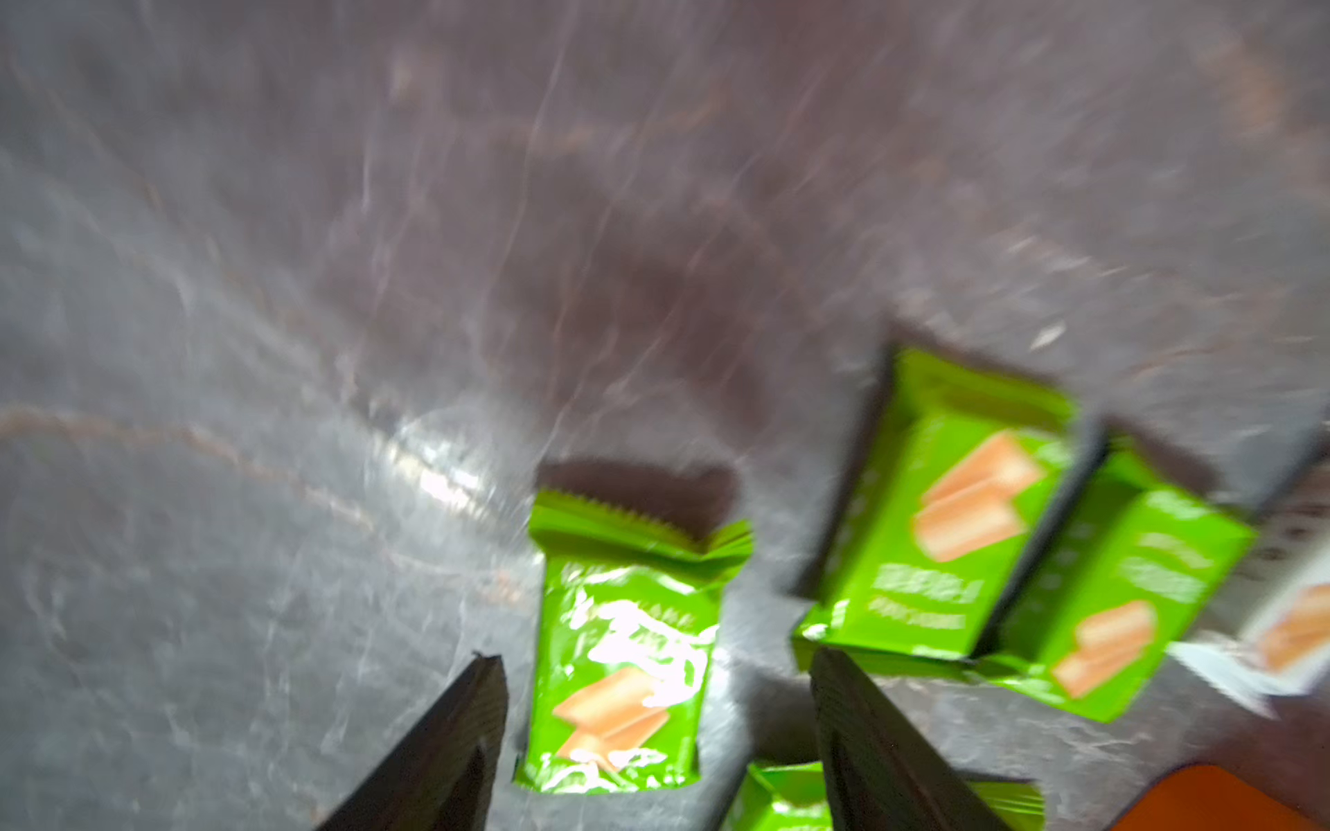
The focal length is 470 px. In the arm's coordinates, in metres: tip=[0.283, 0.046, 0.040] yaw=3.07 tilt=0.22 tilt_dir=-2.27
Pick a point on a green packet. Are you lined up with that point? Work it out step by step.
Green packet: at (623, 647)
Spot straight below the gripper: (651, 614)
Error right in the image ≈ -0.006 m
Error up in the image ≈ -0.008 m
Image right, in the arm's axes = (cos(yaw), sin(yaw)) = (cos(3.07), sin(3.07)) = (-0.997, 0.072)
Image up, in the arm's axes = (-sin(yaw), cos(yaw)) = (-0.072, -0.997)
Move = error right × image right + error up × image up = -0.006 × (-0.997, 0.072) + (-0.008) × (-0.072, -0.997) = (0.007, 0.008) m
Goal = tip + move = (0.283, 0.046) + (0.007, 0.008) = (0.290, 0.054) m
Distance to move = √(0.007² + 0.008²) = 0.011 m
Lined up (within 0.02 m)? 0.011 < 0.02, so yes
